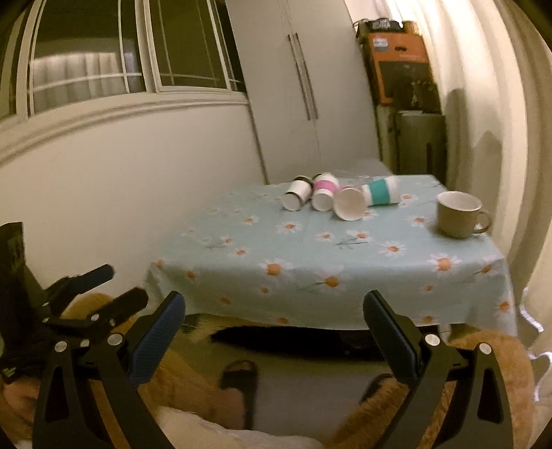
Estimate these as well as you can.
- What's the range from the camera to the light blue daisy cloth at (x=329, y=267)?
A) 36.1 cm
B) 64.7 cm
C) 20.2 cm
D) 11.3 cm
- A
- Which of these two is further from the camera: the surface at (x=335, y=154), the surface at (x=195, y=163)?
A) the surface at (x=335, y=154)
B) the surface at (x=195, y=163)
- A
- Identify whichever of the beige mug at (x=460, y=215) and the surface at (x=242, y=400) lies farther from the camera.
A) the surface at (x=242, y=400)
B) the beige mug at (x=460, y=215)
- A
